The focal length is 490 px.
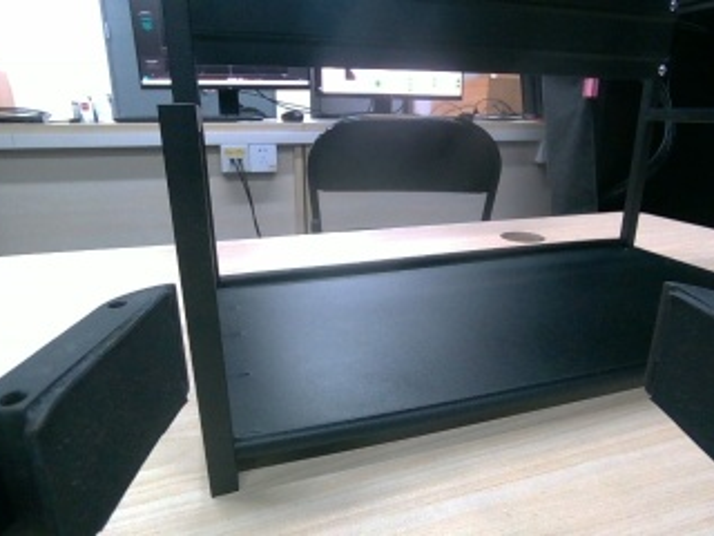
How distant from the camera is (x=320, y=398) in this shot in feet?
0.68

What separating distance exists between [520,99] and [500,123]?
474 mm

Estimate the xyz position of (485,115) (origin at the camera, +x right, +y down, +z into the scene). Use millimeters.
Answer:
(566, -674, 2126)

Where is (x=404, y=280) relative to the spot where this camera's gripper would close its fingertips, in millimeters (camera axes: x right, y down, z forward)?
(23, 1, 237)

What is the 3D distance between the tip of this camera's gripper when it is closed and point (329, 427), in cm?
9.2

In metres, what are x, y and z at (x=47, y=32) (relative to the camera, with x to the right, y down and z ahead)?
(-1.894, -1.444, 2.999)

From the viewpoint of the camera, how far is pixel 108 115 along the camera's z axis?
1.67 m

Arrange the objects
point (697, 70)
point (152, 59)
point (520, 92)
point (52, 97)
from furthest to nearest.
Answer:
1. point (52, 97)
2. point (520, 92)
3. point (152, 59)
4. point (697, 70)

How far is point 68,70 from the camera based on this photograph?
3.08m

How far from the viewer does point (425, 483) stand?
0.17 m

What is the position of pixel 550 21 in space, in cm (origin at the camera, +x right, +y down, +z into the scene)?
(13.4, -17.1, 33.1)

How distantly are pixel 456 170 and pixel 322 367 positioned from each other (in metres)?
0.92

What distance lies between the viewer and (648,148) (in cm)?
39.6

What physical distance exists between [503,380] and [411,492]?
7.6cm

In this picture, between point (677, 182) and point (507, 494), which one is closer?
point (507, 494)

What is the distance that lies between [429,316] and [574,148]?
57.55 inches

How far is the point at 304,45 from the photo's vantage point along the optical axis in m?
0.29

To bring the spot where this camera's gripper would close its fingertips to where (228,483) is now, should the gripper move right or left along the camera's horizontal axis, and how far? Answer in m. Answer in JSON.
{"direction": "left", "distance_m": 0.056}

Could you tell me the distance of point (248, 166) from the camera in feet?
5.12

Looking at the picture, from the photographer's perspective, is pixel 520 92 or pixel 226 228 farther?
pixel 520 92

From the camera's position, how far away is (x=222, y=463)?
0.16 meters

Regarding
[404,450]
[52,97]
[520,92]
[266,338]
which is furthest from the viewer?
[52,97]

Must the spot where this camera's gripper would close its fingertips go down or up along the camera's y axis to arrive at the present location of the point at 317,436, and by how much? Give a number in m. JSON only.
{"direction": "down", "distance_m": 0.055}

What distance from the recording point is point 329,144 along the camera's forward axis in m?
1.04

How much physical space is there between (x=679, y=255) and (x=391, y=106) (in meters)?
1.74

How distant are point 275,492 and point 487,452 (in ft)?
0.27

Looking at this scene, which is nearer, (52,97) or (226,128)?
(226,128)
